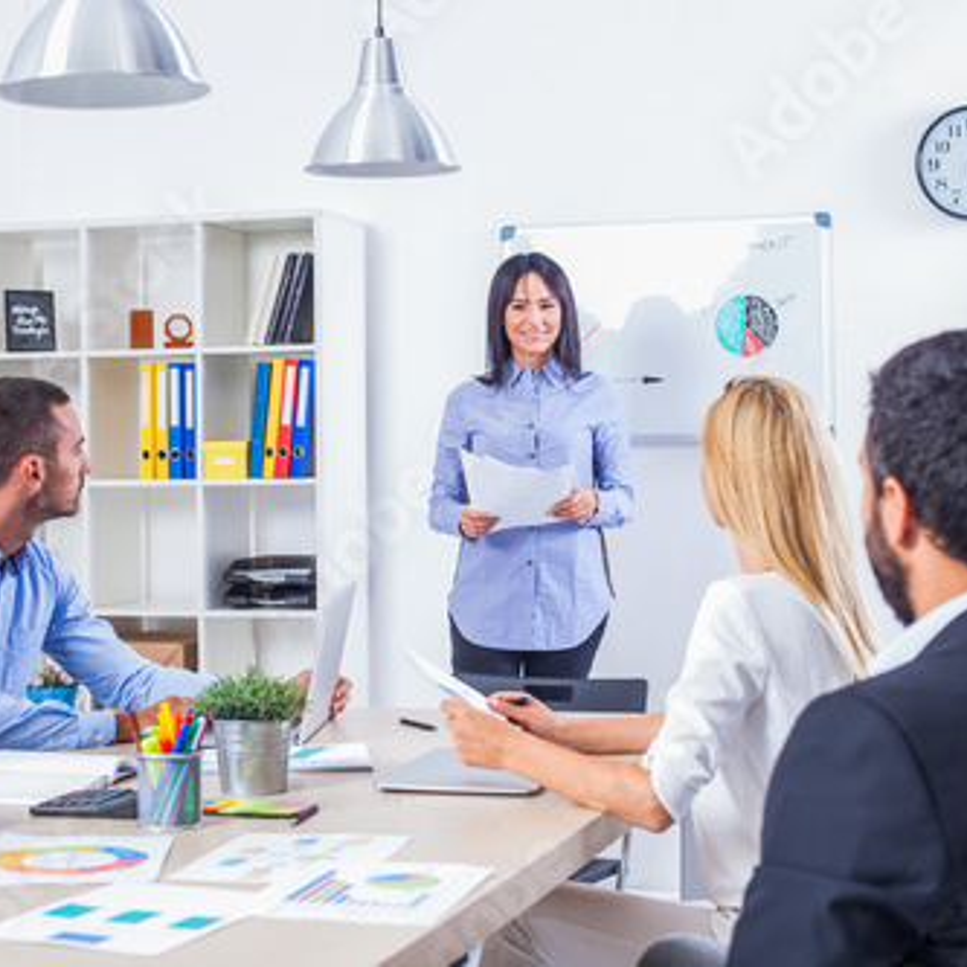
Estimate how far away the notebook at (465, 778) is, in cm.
229.3
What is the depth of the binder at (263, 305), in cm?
484.4
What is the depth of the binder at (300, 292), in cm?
481.2
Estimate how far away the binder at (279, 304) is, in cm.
482.4
